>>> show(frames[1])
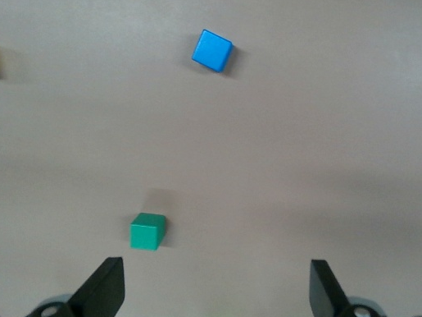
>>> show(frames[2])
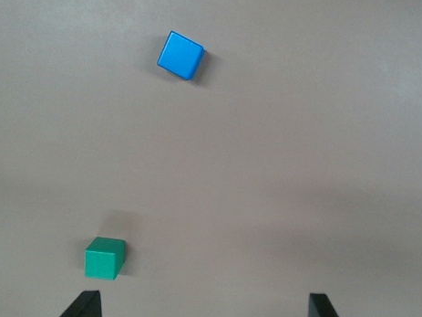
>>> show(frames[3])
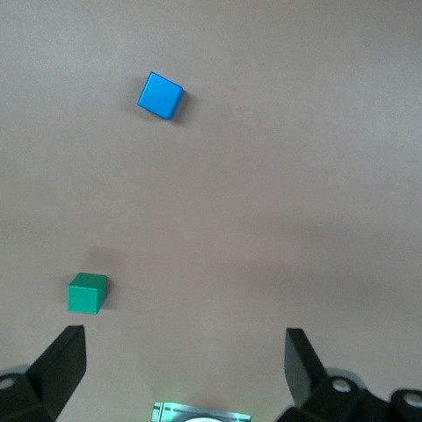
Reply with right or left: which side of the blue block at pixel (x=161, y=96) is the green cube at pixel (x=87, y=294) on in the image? Left
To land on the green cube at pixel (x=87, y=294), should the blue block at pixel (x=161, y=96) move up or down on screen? Down
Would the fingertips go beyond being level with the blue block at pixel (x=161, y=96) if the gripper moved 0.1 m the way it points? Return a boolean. False
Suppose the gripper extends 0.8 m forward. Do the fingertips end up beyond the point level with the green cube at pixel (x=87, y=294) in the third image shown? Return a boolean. True
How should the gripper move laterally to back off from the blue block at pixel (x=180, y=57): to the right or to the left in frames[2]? Right
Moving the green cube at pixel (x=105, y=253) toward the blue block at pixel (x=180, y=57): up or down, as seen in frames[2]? Up
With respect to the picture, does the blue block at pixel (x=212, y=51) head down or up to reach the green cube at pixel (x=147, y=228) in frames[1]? Down
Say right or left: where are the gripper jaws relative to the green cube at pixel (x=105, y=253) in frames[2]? Right
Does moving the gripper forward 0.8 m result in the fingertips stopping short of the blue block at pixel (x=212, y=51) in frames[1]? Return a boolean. False
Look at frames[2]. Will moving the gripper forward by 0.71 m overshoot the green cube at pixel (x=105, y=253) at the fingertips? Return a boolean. True
